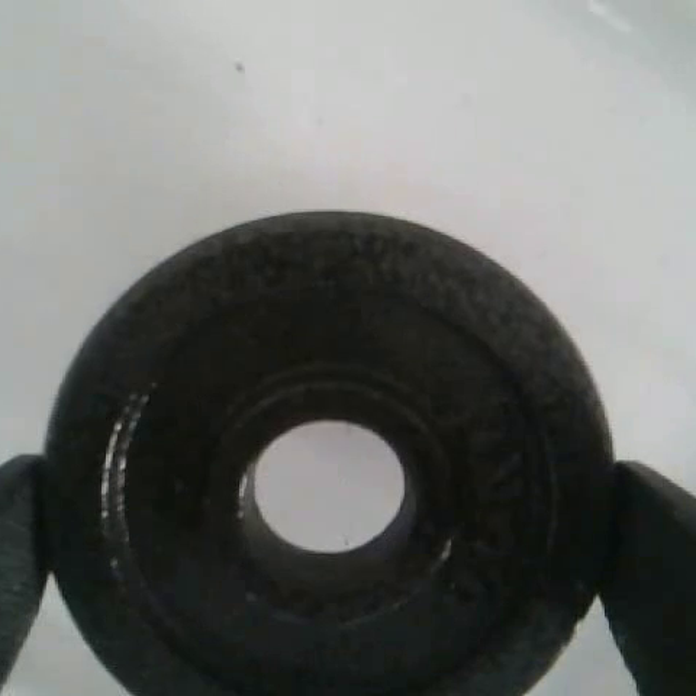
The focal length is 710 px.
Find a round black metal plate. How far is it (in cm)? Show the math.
Position in the image: (284, 322)
Edges: (48, 454), (611, 454)
Size in pixels = 611 − 48 = 563 px
Physical size ≈ 8.1 cm
Distance = focal length × physical size ÷ size in pixels = 710 × 8.1 ÷ 563 = 10.2 cm
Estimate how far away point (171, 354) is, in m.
0.10
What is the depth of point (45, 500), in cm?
10.7
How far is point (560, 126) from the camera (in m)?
0.15
